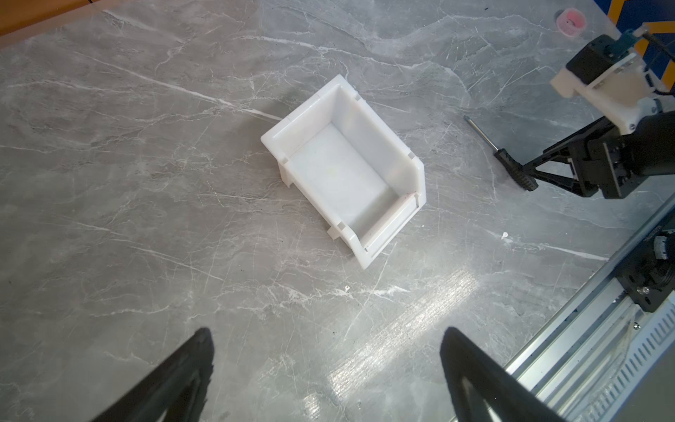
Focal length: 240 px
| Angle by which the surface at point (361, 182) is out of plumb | 88° |
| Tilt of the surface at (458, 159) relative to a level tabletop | 0° |
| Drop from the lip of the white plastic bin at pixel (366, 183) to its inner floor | 74 mm |
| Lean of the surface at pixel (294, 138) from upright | 1° |
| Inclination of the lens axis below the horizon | 77° |
